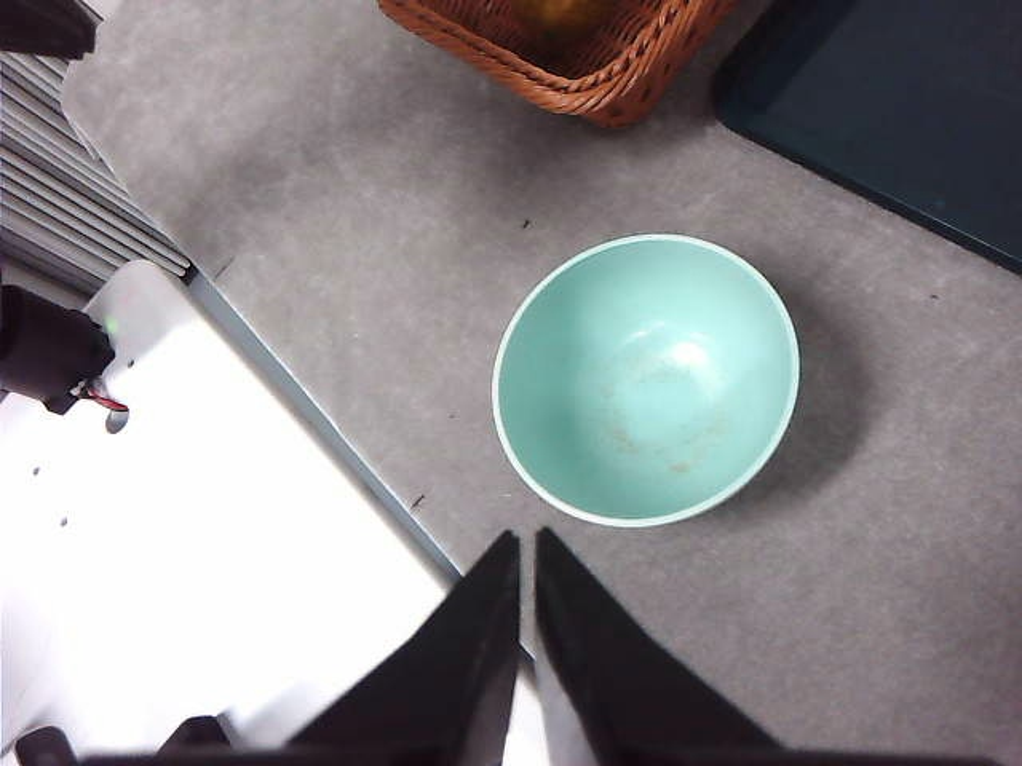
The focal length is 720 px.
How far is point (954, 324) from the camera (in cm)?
29.2
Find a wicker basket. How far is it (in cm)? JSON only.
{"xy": [612, 78], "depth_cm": 32.0}
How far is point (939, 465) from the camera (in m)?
0.277
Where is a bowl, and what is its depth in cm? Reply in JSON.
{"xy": [647, 366], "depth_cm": 33.4}
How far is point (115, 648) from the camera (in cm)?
39.5
